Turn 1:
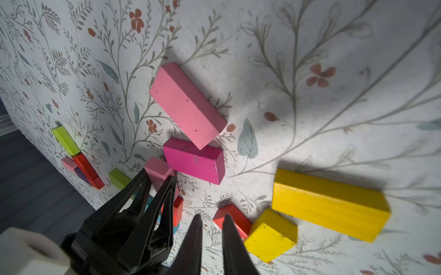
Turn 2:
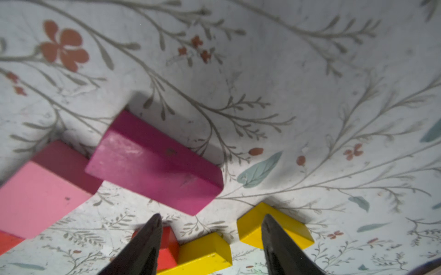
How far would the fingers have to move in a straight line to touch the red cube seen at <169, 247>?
0.047 m.
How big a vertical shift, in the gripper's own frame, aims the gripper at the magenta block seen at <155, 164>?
Up by 0.044 m.
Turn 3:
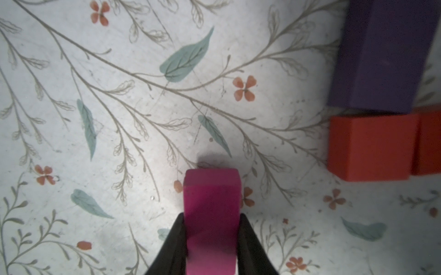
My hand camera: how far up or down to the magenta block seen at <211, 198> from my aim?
Up by 0.027 m.
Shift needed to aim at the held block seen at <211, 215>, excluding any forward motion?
Left by 0.002 m and up by 0.019 m.
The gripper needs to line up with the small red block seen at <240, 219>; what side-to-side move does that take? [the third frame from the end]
Right by 0.027 m.
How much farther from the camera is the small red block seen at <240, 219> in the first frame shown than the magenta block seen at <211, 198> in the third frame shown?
0.088 m.
